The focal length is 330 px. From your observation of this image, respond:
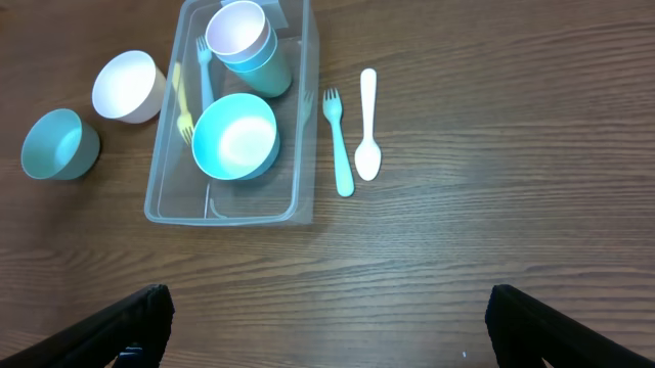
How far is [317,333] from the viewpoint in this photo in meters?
0.384

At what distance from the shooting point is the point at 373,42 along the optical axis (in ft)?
1.559

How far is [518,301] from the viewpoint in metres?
0.081

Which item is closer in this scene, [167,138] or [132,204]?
[167,138]

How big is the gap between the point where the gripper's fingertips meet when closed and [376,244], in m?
0.309

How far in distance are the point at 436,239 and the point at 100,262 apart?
0.479 meters

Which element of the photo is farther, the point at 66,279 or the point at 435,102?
the point at 66,279

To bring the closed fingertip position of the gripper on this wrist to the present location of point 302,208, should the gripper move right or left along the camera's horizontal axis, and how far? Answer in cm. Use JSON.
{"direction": "left", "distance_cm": 2.4}

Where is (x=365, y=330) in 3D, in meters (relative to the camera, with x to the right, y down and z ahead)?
(0.046, 0.166, 0.372)

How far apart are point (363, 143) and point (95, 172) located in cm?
44.5

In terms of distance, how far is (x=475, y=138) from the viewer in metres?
0.399

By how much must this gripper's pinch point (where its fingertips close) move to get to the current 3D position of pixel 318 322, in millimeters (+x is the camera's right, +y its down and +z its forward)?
(-7, 129, 292)

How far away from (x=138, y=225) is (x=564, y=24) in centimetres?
63.9

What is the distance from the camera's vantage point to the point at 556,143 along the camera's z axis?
14.73 inches

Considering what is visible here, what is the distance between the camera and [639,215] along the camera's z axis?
1.097 ft

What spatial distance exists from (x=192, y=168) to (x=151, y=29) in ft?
1.095

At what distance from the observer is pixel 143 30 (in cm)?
61.4

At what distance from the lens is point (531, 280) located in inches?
13.50

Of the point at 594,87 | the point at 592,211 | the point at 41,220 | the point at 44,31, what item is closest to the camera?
the point at 592,211

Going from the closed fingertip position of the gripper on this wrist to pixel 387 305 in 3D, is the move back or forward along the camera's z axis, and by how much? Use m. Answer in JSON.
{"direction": "forward", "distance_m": 0.279}

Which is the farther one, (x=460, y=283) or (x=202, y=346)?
(x=202, y=346)

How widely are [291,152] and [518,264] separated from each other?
0.303 metres

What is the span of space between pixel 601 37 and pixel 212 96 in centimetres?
52.0

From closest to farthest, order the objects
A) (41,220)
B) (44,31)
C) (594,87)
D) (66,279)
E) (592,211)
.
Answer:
(592,211)
(594,87)
(66,279)
(41,220)
(44,31)

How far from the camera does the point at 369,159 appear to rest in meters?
0.422

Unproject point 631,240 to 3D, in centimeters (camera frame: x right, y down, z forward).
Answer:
(30.8, 5.8, 33.0)

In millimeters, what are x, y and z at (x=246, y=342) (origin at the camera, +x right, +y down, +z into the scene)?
(-96, 196, 403)
